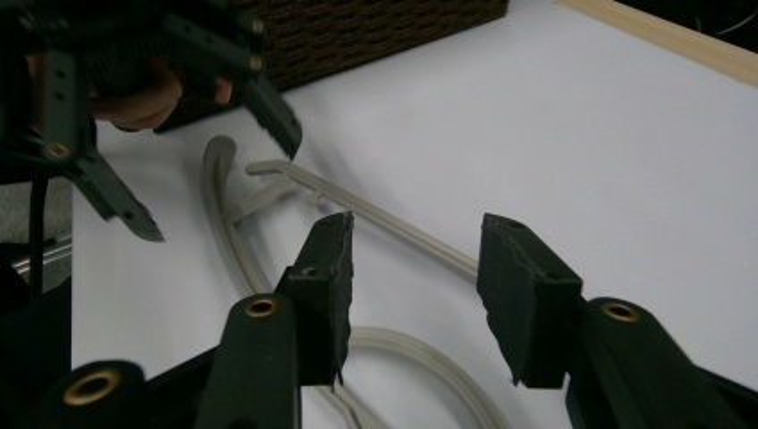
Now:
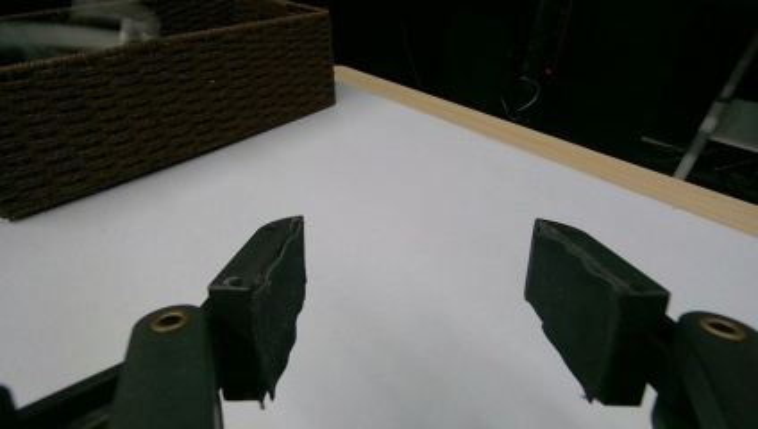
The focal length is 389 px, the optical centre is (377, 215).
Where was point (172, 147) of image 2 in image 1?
[313, 59]
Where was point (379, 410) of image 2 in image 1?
out of view
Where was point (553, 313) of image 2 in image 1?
on the gripper
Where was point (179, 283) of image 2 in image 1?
hidden
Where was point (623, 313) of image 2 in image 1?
on the gripper
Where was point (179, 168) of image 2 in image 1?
[318, 86]
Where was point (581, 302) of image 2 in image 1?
on the gripper
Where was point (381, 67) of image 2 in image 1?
out of view
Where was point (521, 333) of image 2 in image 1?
out of view
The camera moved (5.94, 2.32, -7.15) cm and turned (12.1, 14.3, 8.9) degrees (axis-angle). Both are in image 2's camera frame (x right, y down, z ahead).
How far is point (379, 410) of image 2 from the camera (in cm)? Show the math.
In image 1: out of view, so can't triangulate
Depth by eye ≈ 21.6 cm
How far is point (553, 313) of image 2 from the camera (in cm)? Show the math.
In image 1: it moves with the camera, so can't triangulate
Depth by eye ≈ 9.1 cm
